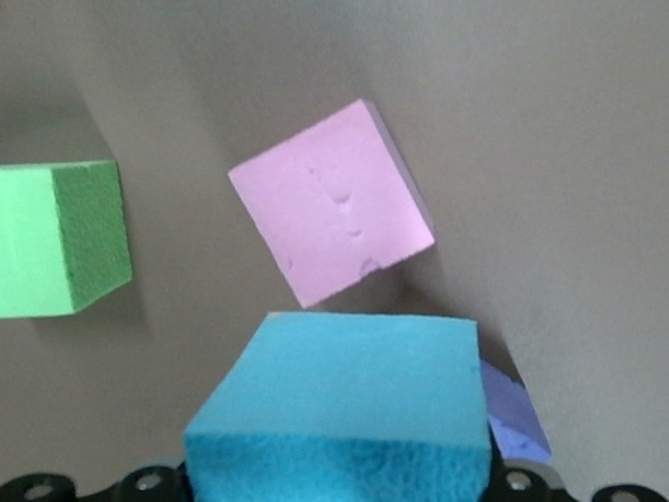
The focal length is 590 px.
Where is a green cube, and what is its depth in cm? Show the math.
Position in the image: (15, 240)
Edges: (15, 167), (26, 316)
Size in pixels = sqrt((26 - 15)^2 + (316 - 167)^2) = 149 px
Real size ≈ 6.0 cm
Depth = focal length * real size / size in pixels = 590 * 6.0 / 149 = 23.8 cm
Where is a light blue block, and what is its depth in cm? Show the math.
Position in the image: (339, 453)
Edges: (186, 446), (488, 446)
Size in pixels = 488 - 186 = 302 px
Real size ≈ 5.8 cm
Depth = focal length * real size / size in pixels = 590 * 5.8 / 302 = 11.3 cm
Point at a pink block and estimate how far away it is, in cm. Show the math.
Position in the image: (333, 202)
Edges: (267, 242), (404, 168)
Size in pixels = sqrt((404 - 267)^2 + (242 - 168)^2) = 156 px
Real size ≈ 6.1 cm
Depth = focal length * real size / size in pixels = 590 * 6.1 / 156 = 23.1 cm
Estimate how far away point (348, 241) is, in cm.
22.9
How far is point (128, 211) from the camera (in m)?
0.29
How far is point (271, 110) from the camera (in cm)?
27.8
